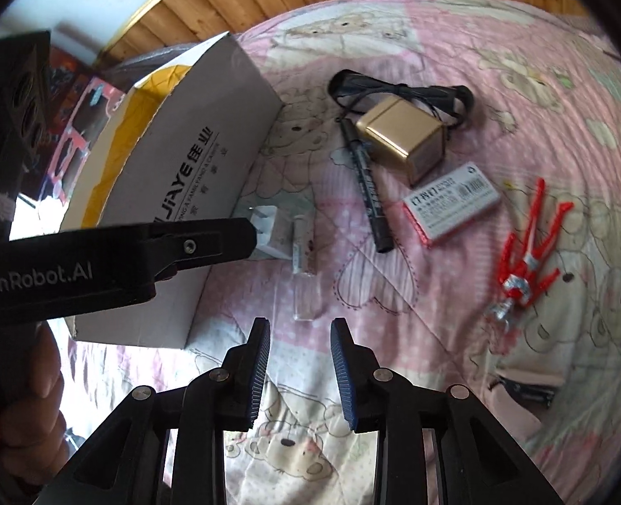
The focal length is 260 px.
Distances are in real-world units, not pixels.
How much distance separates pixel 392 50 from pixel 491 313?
1.032 feet

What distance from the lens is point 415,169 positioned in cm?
17.0

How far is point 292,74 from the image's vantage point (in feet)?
0.977

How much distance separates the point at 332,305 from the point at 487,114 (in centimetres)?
22.9

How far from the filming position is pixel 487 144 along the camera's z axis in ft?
0.566

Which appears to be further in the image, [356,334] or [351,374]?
[356,334]

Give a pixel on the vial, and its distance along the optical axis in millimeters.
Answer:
(302, 266), 193 millimeters

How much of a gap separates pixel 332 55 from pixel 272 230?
27.9 centimetres

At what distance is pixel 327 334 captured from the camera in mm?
182

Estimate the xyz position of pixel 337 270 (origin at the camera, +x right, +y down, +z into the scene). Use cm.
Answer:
(2.0, 1.3, 19.4)

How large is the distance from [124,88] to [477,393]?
0.884 metres

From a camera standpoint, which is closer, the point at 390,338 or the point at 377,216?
the point at 390,338

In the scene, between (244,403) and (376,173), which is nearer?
(244,403)

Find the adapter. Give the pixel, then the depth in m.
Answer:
(275, 231), 0.186 m

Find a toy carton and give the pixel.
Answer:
(82,119)

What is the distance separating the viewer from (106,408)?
0.854 feet

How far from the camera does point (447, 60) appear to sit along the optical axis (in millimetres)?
211

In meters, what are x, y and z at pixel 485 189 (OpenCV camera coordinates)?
(0.126, -0.046, 0.151)

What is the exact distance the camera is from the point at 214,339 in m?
0.218

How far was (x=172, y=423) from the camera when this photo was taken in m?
0.060
